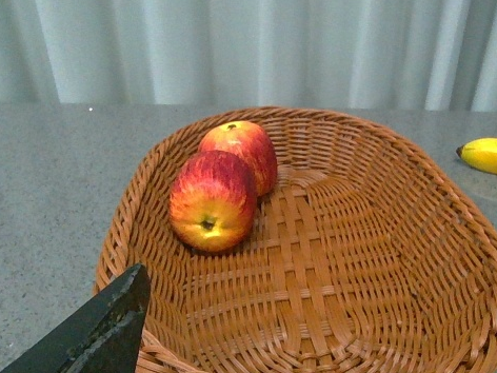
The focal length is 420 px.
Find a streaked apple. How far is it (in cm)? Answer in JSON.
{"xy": [213, 201], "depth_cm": 29.3}
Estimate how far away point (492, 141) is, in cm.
47.0
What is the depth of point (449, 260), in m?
0.275
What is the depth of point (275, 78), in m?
0.638
